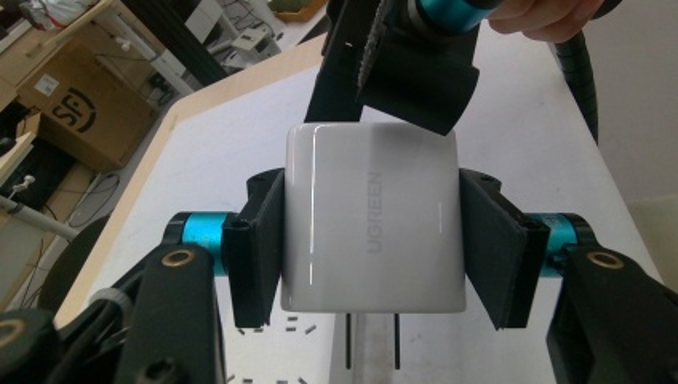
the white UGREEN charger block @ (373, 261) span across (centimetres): 5
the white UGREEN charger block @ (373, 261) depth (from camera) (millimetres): 90
